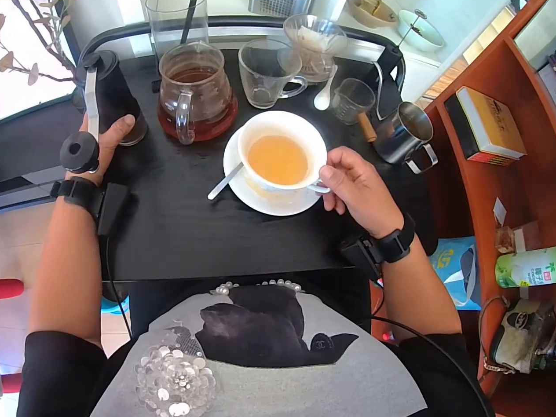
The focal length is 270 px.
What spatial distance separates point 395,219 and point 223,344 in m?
0.23

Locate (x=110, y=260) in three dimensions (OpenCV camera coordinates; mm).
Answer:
(-218, 66, 302)

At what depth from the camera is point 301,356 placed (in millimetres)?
197

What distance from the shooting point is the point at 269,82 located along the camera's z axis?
34.0 cm

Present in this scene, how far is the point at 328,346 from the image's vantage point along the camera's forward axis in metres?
0.20

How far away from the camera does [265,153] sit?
1.013ft

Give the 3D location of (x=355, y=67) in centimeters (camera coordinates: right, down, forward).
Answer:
(16.7, -28.8, 48.6)

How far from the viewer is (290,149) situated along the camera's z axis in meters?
0.31

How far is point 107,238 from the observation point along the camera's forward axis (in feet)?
0.96

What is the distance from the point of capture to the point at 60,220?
0.23m

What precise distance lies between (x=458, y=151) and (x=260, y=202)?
0.58 m

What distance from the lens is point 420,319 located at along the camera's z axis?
0.28 m

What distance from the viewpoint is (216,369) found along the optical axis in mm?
184

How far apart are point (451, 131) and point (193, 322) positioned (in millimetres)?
744

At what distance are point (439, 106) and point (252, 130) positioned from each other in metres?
0.61

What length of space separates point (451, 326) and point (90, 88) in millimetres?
511

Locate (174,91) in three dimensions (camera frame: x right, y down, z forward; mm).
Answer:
(-118, -144, 287)
